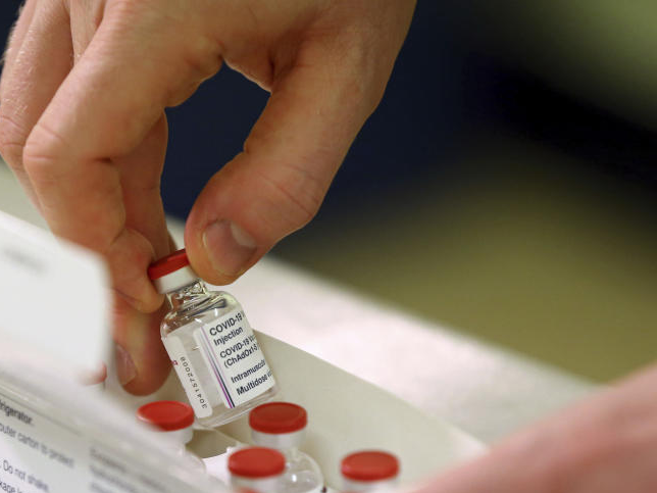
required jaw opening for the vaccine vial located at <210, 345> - 2.1 cm
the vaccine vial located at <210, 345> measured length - 4.4 cm
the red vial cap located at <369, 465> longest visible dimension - 1.2 cm
